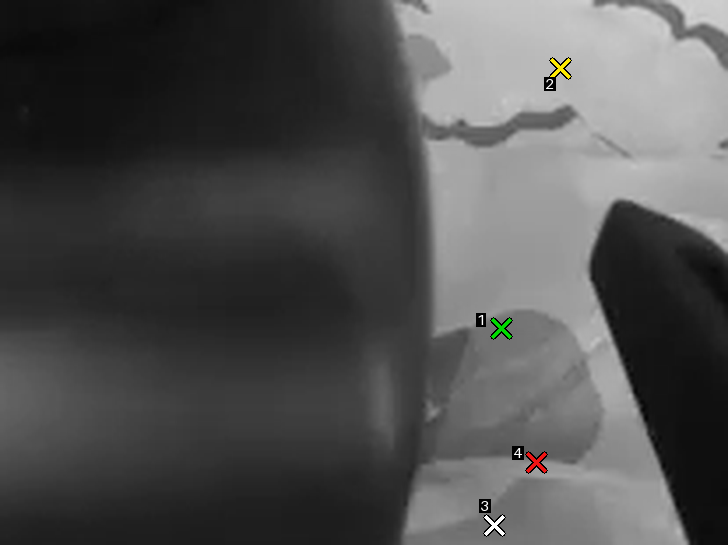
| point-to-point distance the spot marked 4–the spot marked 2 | 2.8 inches |
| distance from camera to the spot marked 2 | 7.8 inches |
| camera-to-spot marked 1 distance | 6.8 inches |
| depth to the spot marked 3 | 6.0 inches |
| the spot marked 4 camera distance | 6.2 inches |
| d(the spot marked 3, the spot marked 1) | 1.2 inches |
